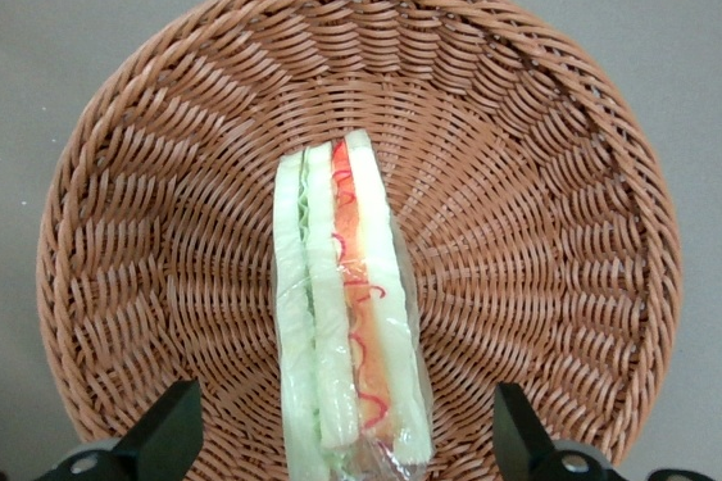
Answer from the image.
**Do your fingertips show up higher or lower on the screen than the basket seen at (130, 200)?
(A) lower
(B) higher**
(A) lower

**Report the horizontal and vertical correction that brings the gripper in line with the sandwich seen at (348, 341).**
0.002 m to the left, then 0.011 m up

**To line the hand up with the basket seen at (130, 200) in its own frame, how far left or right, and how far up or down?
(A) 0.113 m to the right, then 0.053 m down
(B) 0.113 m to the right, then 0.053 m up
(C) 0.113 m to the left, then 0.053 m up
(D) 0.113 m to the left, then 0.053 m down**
(C) 0.113 m to the left, then 0.053 m up

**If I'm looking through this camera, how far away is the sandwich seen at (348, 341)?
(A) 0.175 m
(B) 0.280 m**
(A) 0.175 m

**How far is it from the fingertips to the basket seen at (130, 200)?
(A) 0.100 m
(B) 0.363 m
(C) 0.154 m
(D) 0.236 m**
(C) 0.154 m

